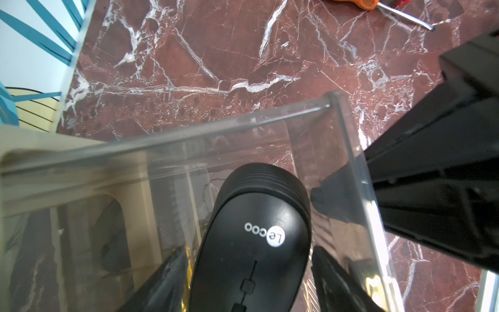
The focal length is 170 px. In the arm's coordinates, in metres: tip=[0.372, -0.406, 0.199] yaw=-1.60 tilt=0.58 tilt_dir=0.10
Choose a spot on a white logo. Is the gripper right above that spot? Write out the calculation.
White logo: at (278, 231)
Going straight down, the gripper lands at: (259, 202)
Gap right in the image ≈ 0.016 m
Gap up in the image ≈ 0.012 m (as if seen from straight overhead; perspective puts the point's pixel below the landing spot)
Image right, in the arm's axes = (cos(yaw), sin(yaw)) = (cos(-1.60), sin(-1.60)) = (-0.029, -1.000)
Image up, in the arm's axes = (-sin(yaw), cos(yaw)) = (1.000, -0.029)
Move = gap right × image right + gap up × image up = 0.016 × (-0.029, -1.000) + 0.012 × (1.000, -0.029) = (0.012, -0.016) m
Target = tip + move = (0.372, -0.406) + (0.012, -0.016) = (0.384, -0.422) m
Length of the move = √(0.012² + (-0.016)²) = 0.02000 m
Lined up (within 0.02 m)? 0.02000 ≥ 0.02, so no
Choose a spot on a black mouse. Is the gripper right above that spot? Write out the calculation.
Black mouse: at (248, 234)
Going straight down, the gripper lands at: (259, 202)
Gap right in the image ≈ 0.000 m
Gap up in the image ≈ 0.011 m (as if seen from straight overhead; perspective puts the point's pixel below the landing spot)
Image right, in the arm's axes = (cos(yaw), sin(yaw)) = (cos(-1.60), sin(-1.60)) = (-0.029, -1.000)
Image up, in the arm's axes = (-sin(yaw), cos(yaw)) = (1.000, -0.029)
Move = gap right × image right + gap up × image up = 0.000 × (-0.029, -1.000) + 0.011 × (1.000, -0.029) = (0.011, 0.000) m
Target = tip + move = (0.372, -0.406) + (0.011, 0.000) = (0.383, -0.406) m
Length of the move = √(0.011² + 0.000²) = 0.011 m
Lined up (within 0.02 m)? 0.011 < 0.02, so yes
